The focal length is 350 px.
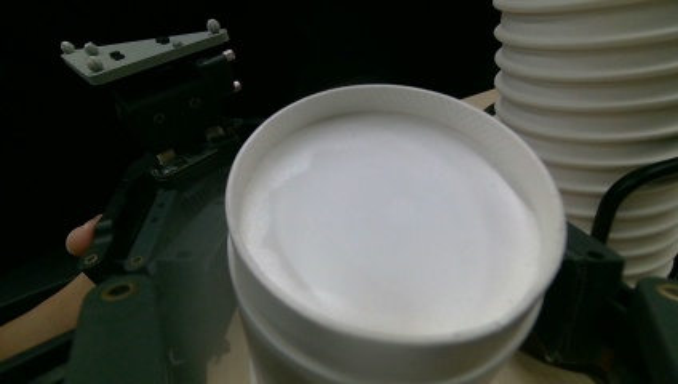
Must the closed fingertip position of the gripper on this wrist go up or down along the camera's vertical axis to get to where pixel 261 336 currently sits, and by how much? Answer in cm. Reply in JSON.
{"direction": "down", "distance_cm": 2.0}

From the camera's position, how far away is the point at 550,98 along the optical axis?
0.142m

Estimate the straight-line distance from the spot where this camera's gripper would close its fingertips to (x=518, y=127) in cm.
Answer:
9.6

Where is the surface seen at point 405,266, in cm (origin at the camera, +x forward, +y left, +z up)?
(6.8, -1.3, -1.5)

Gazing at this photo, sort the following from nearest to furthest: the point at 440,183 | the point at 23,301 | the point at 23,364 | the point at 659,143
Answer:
the point at 23,364, the point at 440,183, the point at 659,143, the point at 23,301

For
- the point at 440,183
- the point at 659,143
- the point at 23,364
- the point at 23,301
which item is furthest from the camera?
the point at 23,301

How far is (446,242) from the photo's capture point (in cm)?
7.1

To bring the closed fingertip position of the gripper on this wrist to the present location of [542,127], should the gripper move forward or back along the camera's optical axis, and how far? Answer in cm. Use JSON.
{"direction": "forward", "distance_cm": 3.7}

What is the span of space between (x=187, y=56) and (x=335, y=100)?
11.3 cm

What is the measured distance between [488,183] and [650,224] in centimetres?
12.4

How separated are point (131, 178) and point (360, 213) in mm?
143

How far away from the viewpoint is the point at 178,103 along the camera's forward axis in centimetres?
16.7

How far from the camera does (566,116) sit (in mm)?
141

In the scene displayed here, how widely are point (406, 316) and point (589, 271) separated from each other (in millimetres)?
39

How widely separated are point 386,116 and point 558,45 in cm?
8.6

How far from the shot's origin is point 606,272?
0.068 m

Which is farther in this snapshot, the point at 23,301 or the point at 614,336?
the point at 23,301

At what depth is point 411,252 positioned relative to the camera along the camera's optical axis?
0.070m

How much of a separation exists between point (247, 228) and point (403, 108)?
2.04 inches

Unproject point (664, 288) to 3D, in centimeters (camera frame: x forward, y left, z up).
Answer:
(6.4, -6.1, -1.8)

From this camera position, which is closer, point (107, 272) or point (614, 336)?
point (614, 336)

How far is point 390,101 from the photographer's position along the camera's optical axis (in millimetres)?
92

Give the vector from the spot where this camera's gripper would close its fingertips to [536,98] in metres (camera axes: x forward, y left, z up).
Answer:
(0.034, -0.075, 0.046)

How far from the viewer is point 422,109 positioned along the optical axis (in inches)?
3.61

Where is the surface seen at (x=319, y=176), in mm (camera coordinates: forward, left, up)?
(80, 4, 3)

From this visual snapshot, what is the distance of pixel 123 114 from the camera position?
161mm
